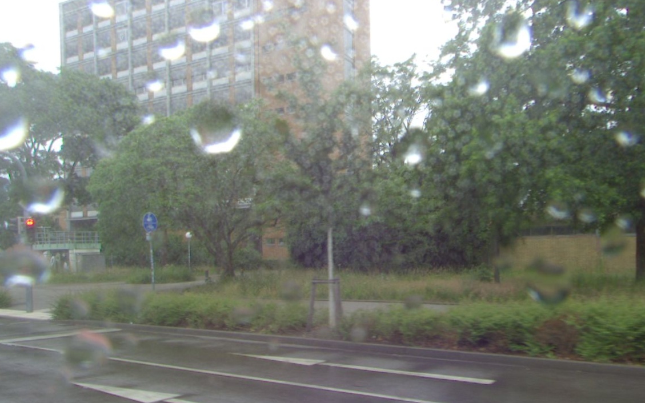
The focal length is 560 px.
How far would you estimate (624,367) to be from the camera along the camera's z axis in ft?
25.2

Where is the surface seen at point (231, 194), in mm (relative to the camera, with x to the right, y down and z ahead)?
(-4628, -280, 29122)

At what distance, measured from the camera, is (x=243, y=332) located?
1228cm

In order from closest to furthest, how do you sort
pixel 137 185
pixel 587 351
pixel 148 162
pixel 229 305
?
pixel 587 351
pixel 229 305
pixel 148 162
pixel 137 185

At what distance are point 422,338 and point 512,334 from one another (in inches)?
66.0

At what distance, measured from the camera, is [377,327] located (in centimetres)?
1057

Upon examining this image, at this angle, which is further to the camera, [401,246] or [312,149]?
[401,246]

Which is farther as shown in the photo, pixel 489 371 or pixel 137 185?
pixel 137 185

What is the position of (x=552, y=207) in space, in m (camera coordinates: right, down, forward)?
(6.65, 0.16, 16.00)

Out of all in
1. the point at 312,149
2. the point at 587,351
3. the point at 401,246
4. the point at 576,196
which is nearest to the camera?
the point at 587,351

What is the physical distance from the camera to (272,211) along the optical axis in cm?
2394

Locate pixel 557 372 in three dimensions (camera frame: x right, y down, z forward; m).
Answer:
(3.54, 2.45, 8.06)

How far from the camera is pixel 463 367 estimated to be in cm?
865

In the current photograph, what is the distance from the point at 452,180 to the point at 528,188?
8.11 ft

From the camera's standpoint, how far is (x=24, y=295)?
27186mm

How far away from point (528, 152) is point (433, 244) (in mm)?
15203

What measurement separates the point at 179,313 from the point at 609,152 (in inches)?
507

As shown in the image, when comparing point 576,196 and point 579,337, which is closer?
point 579,337

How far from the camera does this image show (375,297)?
18000mm

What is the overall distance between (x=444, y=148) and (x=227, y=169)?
13.8 meters

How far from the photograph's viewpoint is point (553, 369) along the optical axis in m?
8.10

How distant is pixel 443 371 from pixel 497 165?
623 cm

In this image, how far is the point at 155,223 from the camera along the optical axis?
1761 cm
